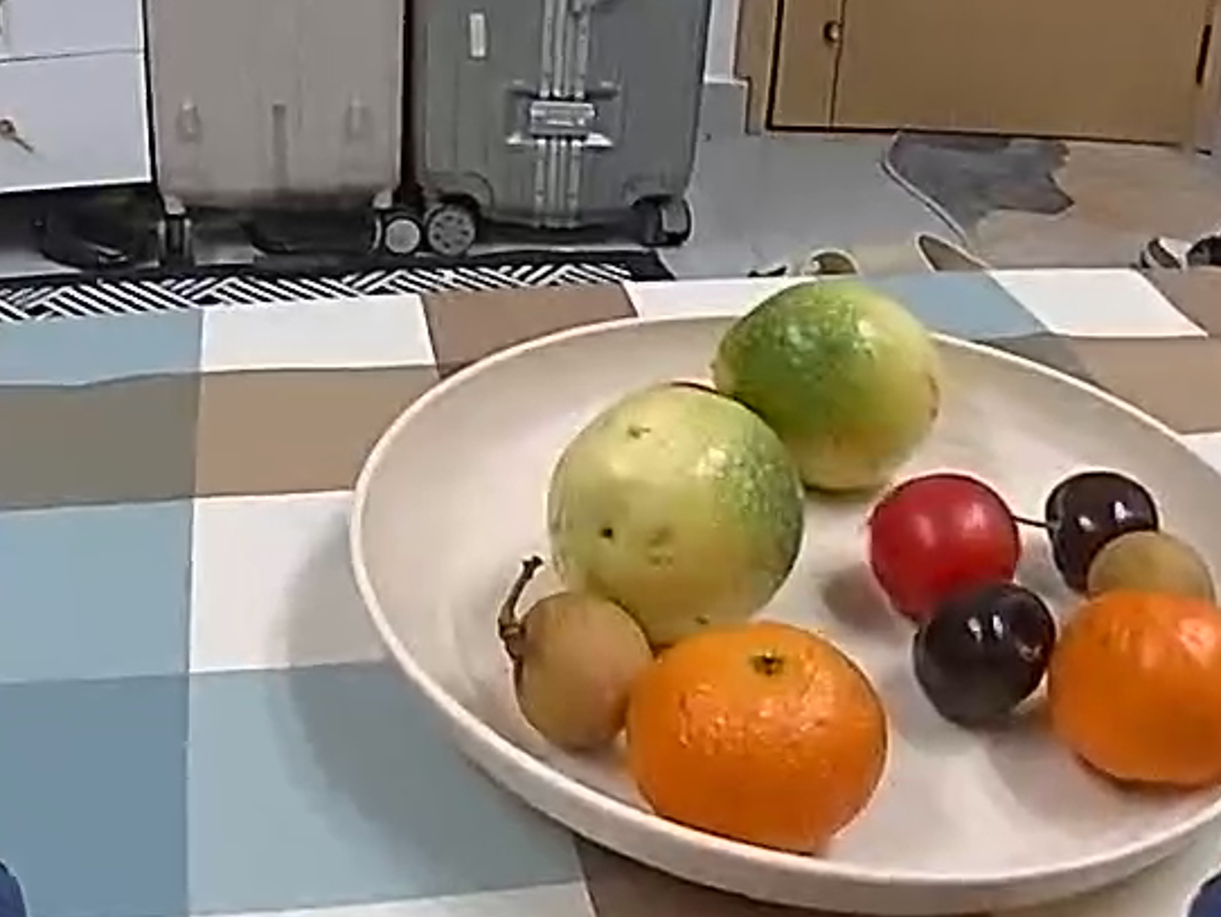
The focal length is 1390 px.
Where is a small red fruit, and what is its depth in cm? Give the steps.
Location: (945, 537)
Edge pixels: (872, 572), (1006, 507)
Size in pixels = √((1006 - 872)² + (572 - 507)²) = 149 px
Actual size ≈ 3.5 cm
Depth = focal length × actual size / size in pixels = 1390 × 3.5 / 149 = 32.7 cm
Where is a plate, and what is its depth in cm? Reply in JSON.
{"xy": [981, 821], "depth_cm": 26.9}
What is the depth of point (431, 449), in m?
0.346
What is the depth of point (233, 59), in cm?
172.3
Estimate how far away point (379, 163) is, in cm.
186.2
